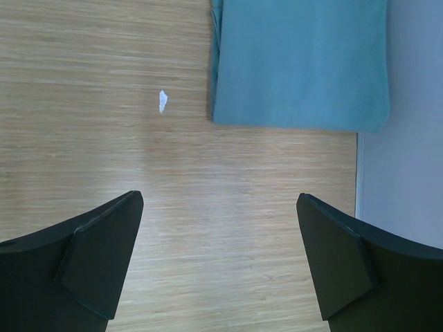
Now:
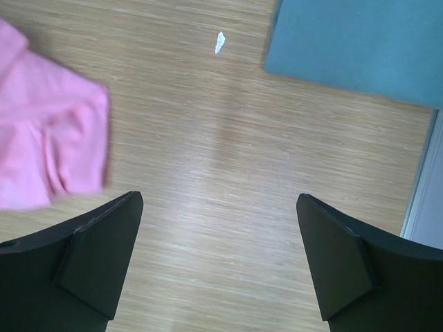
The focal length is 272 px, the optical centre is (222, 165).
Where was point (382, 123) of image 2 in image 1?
[322, 150]
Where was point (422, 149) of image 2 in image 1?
[356, 165]
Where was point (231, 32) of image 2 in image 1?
[172, 89]
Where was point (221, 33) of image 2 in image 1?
[162, 92]
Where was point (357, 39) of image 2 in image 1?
[290, 85]
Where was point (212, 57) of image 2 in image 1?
[158, 117]
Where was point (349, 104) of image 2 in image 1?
[293, 139]
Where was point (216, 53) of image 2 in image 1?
[161, 112]
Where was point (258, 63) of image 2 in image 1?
[204, 115]
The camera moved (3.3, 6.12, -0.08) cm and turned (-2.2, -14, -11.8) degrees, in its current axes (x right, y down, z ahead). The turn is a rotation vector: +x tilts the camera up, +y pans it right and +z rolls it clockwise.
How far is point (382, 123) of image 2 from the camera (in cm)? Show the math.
Same point in image 1: (322, 150)
Lens distortion: small
Without the rotation = (322, 150) rotated by (2.2, 14, 11.8) degrees = (409, 168)
Parallax in y = 168 − 123 = 45 px
Pixels from centre = 168 − 165 = 3 px
Depth = (focal length × move down − pixels from centre × move ahead) / parallax = (272 × 6.12 − 3 × (-0.08)) / 45 = (1664.64 − (-0.24)) / 45 = 1664.88 / 45 = 37.0 cm
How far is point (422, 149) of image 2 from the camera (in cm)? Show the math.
Same point in image 1: (356, 165)
Lens distortion: small
Without the rotation = (356, 165) rotated by (2.2, 14, 11.8) degrees = (449, 193)
Parallax in y = 193 − 149 = 44 px
Pixels from centre = 193 − 165 = 28 px
Depth = (focal length × move down − pixels from centre × move ahead) / parallax = (272 × 6.12 − 28 × (-0.08)) / 44 = (1664.64 − (-2.24)) / 44 = 1666.88 / 44 = 37.9 cm
